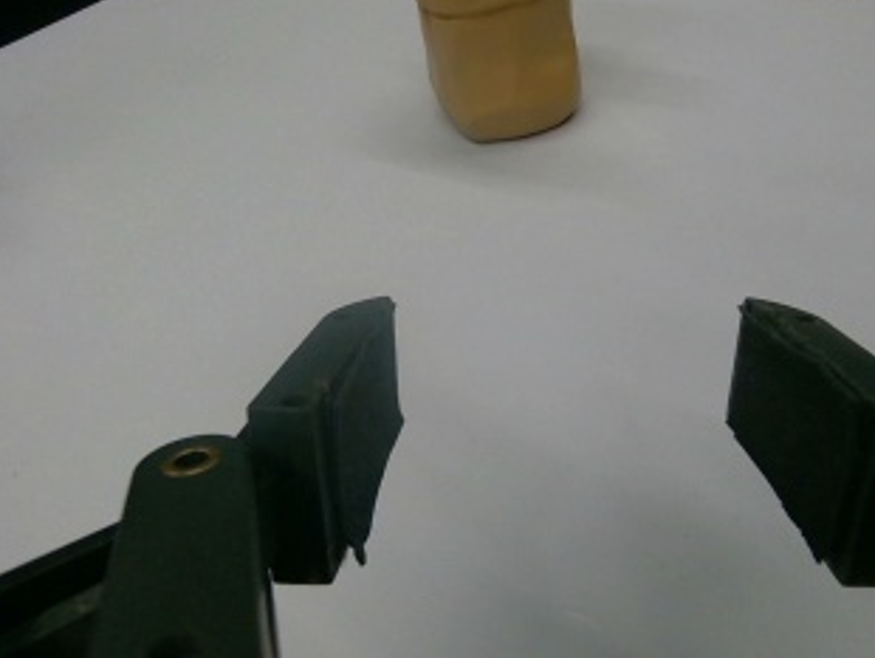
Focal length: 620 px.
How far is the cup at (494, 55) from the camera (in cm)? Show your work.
Real size: about 6.6 cm
Opposite edges: (428, 64), (574, 46)
Apparent size = sqrt((574 - 428)^2 + (64 - 46)^2) = 147 px
Depth = focal length * real size / apparent size = 620 * 6.6 / 147 = 27.8 cm
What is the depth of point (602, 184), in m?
0.258
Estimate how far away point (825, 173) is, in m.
0.242
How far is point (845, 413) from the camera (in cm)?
7.2
